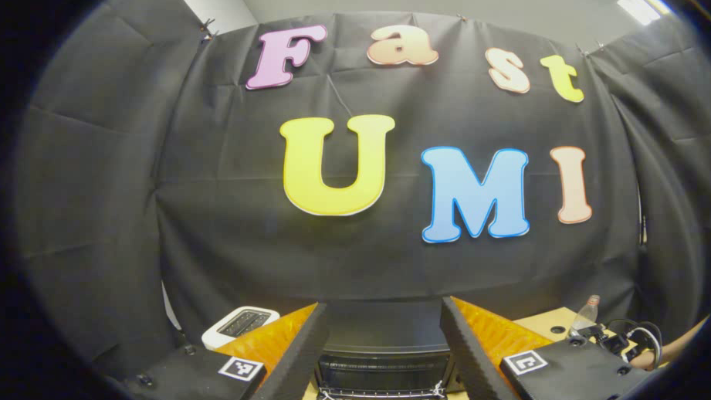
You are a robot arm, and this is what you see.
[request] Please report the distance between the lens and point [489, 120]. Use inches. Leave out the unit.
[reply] 26.3
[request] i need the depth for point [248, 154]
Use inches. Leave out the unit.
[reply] 28.4
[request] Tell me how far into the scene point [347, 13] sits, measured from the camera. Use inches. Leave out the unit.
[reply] 28.7
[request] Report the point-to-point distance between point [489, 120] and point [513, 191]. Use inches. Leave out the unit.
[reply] 10.7
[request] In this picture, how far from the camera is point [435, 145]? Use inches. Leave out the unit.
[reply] 27.1
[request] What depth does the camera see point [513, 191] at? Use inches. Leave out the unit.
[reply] 25.2
